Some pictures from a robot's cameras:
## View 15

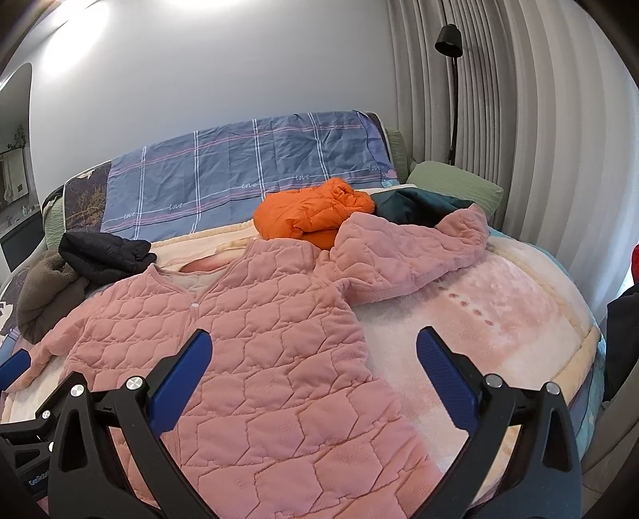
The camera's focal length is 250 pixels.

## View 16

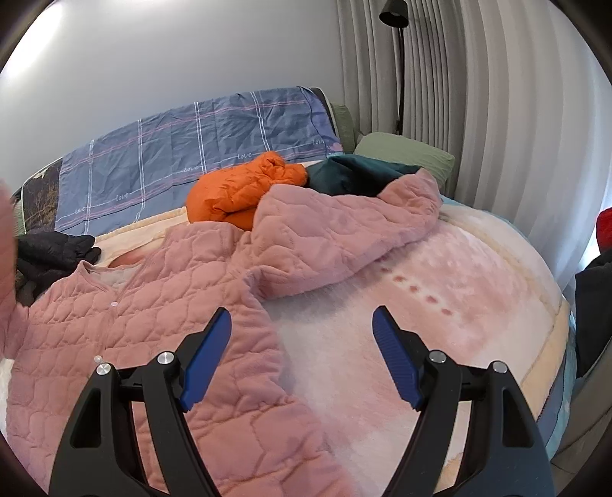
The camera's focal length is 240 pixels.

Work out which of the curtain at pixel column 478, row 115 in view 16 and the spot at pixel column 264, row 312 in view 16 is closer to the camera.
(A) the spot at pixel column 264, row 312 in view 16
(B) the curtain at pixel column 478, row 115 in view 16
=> A
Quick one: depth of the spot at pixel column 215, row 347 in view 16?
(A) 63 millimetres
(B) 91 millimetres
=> B
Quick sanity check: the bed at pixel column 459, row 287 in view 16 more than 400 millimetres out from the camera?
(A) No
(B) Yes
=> A
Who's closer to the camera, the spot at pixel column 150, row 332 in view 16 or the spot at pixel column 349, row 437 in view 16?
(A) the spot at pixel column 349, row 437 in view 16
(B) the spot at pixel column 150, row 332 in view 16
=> A
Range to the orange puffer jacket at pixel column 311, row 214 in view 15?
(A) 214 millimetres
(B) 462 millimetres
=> B
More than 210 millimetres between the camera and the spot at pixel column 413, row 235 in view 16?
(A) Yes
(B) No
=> A
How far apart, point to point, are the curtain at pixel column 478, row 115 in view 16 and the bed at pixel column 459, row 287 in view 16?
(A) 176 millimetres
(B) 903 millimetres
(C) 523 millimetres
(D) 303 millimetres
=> B
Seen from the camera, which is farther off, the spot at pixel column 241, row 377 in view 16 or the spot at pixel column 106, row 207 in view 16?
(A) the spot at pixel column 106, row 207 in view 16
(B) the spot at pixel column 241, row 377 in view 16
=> A
